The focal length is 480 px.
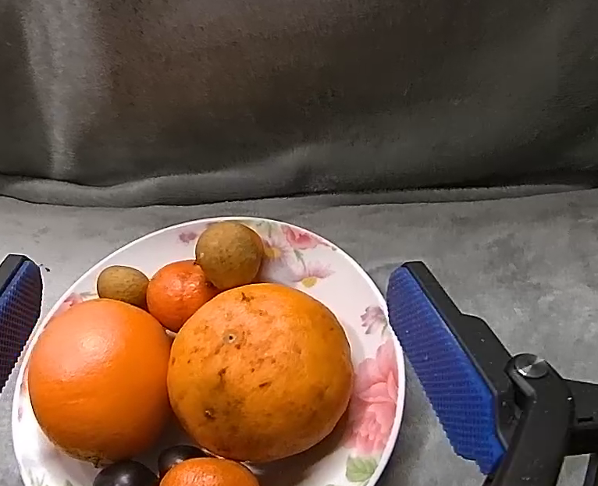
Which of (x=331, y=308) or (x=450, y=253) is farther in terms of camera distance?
(x=450, y=253)

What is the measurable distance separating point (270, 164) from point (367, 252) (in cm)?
8.1

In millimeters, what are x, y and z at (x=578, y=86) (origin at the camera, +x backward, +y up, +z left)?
(-200, 66, -141)

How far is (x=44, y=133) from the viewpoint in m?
0.308

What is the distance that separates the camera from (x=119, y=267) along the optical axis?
228 millimetres

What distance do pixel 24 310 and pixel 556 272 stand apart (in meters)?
0.225

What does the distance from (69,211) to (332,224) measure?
192 millimetres

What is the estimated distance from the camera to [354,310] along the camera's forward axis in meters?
0.207

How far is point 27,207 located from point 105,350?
22.1 cm

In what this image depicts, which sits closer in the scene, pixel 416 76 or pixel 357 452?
pixel 357 452

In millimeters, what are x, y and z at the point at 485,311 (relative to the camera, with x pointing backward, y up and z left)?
(-217, -36, -89)

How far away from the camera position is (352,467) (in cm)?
16.7

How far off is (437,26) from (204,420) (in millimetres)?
185

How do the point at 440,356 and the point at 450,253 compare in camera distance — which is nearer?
the point at 440,356

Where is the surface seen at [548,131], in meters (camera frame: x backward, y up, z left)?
(-0.223, 0.050, -0.133)

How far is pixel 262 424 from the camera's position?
15.7cm

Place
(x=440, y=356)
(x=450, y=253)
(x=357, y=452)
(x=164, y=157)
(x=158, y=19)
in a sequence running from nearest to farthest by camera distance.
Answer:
(x=440, y=356)
(x=357, y=452)
(x=158, y=19)
(x=450, y=253)
(x=164, y=157)

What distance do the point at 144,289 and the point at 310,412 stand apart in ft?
0.357

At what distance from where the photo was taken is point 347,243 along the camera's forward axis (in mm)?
260

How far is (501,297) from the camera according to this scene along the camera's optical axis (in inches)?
8.62

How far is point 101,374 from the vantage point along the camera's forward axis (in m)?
0.170

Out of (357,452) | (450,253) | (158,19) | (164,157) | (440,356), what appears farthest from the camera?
(164,157)

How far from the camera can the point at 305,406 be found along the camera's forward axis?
158 millimetres
